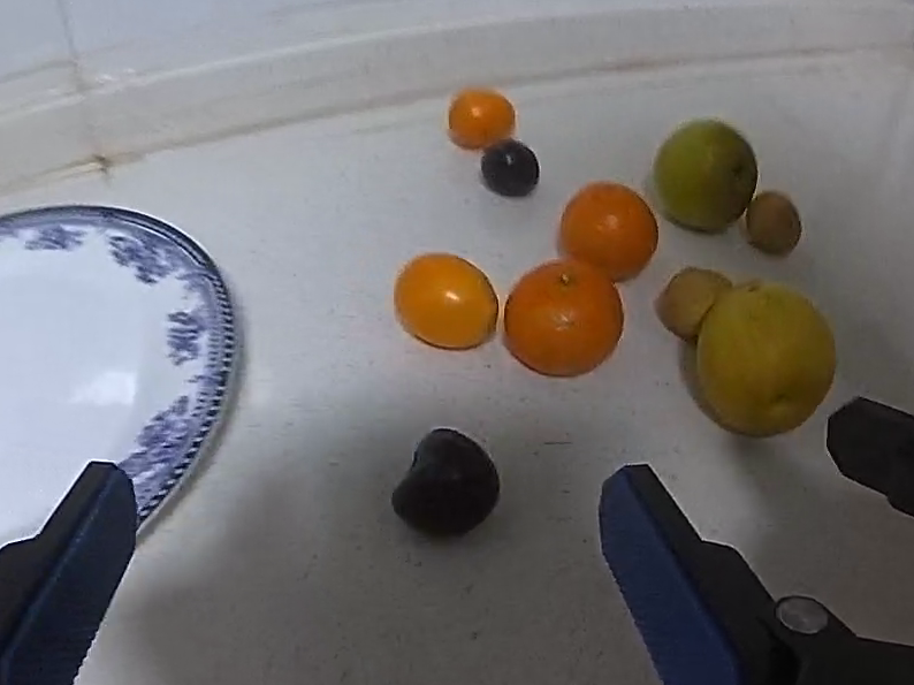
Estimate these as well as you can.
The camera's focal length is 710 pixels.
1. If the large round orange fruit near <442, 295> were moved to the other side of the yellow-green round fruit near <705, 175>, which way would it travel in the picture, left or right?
Right
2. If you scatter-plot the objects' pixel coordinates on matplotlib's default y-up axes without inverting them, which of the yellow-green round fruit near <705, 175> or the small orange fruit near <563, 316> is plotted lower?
The yellow-green round fruit
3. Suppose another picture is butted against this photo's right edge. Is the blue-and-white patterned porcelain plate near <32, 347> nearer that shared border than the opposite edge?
No
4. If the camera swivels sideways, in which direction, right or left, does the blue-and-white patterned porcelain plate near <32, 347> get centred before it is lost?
Left
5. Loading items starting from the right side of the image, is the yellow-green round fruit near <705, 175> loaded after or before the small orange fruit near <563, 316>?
Before
